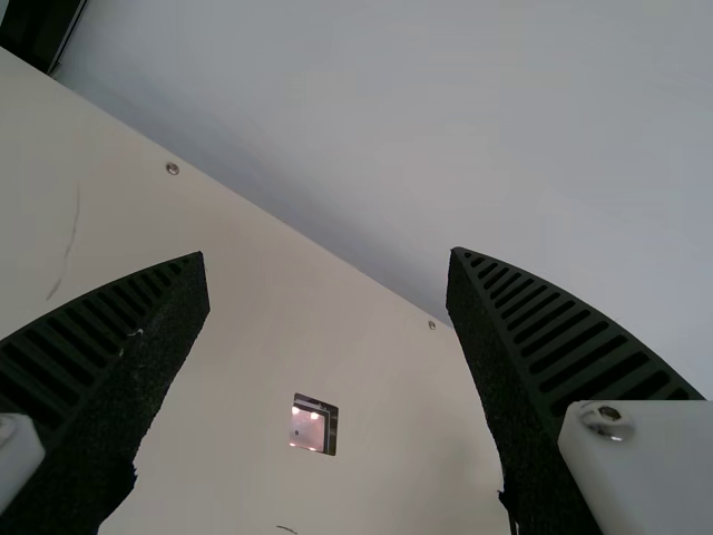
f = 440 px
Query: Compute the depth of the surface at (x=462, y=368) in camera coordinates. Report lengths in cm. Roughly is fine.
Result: 70cm
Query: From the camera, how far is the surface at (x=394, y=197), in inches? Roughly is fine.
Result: 22in
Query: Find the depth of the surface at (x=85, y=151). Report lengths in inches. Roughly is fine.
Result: 15in
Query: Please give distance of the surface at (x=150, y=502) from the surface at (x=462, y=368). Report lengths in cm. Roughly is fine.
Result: 50cm
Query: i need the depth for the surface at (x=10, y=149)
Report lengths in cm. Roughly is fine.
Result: 34cm
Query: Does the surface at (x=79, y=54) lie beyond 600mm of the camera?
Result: no
